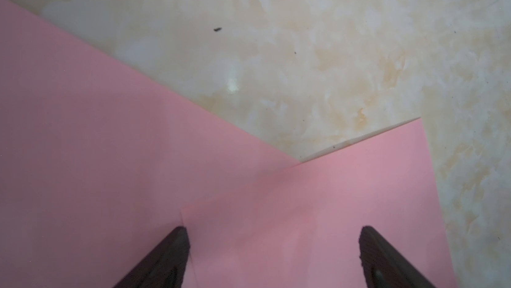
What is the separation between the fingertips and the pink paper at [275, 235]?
about 2.1 centimetres

